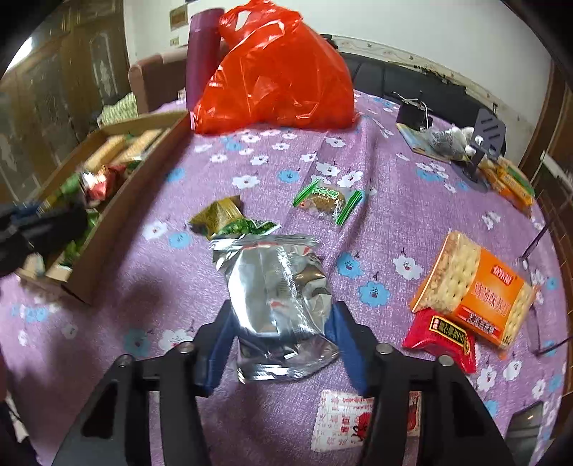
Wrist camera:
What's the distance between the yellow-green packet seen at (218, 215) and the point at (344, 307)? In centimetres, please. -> approximately 11.7 cm
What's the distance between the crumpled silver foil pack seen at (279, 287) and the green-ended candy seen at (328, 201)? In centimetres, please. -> approximately 10.2 cm
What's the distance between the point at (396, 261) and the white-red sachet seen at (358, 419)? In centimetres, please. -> approximately 12.1 cm
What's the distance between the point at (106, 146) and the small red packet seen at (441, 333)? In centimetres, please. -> approximately 46.1 cm
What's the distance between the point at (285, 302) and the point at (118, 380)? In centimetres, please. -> approximately 8.9 cm
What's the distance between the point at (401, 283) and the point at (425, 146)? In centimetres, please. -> approximately 28.7 cm
